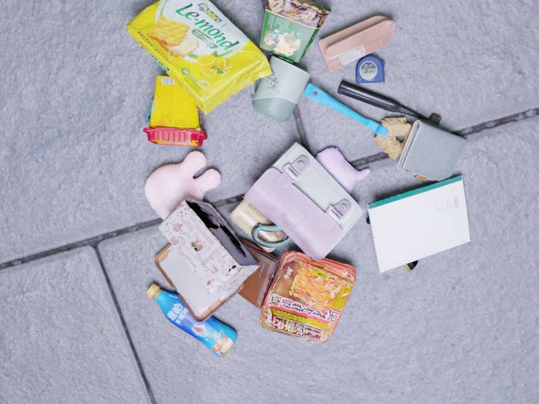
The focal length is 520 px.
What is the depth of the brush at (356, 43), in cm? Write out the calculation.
Opposite edges: (323, 56), (395, 22)
True size across the line of sight ≈ 15.1 cm
Size in the image = √((395 - 323)² + (56 - 22)²) = 80 px
Depth = focal length × true size / size in the image = 520 × 15.1 / 80 = 98.2 cm
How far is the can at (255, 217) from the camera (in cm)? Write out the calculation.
Opposite edges: (237, 204), (284, 245)
True size across the line of sight ≈ 12.8 cm
Size in the image = √((284 - 237)² + (245 - 204)²) = 62 px
Depth = focal length × true size / size in the image = 520 × 12.8 / 62 = 107.4 cm
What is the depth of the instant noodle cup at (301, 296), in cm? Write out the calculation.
Opposite edges: (325, 258), (303, 339)
True size across the line of sight ≈ 17.5 cm
Size in the image = √((325 - 303)² + (339 - 258)²) = 84 px
Depth = focal length × true size / size in the image = 520 × 17.5 / 84 = 108.3 cm
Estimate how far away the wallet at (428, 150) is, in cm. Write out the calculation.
Opposite edges: (406, 142), (457, 164)
True size across the line of sight ≈ 10.9 cm
Size in the image = √((457 - 406)² + (164 - 142)²) = 56 px
Depth = focal length × true size / size in the image = 520 × 10.9 / 56 = 101.2 cm
